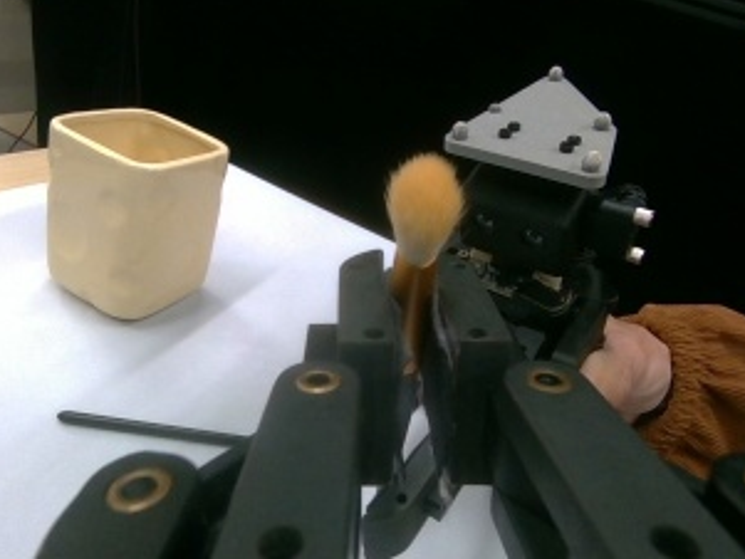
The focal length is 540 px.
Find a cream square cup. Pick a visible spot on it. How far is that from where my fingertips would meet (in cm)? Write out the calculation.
Where the fingertips would meet: pixel (397, 298), depth ≈ 11.4 cm
Cream square cup: pixel (137, 169), depth ≈ 28.4 cm
Ahead = object depth - fingertip depth = 28.4 - 11.4 = 17.0 cm
Right of the fingertips ≈ -12.4 cm
Down from the fingertips ≈ -5.7 cm
Straight-line distance = sqrt(ahead^2 + right^2 + down^2) = sqrt(17.0^2 + (-12.4)^2 + (-5.7)^2) = 21.8 cm
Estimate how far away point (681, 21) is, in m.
0.913
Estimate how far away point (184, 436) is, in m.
0.276
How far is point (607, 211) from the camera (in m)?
0.198
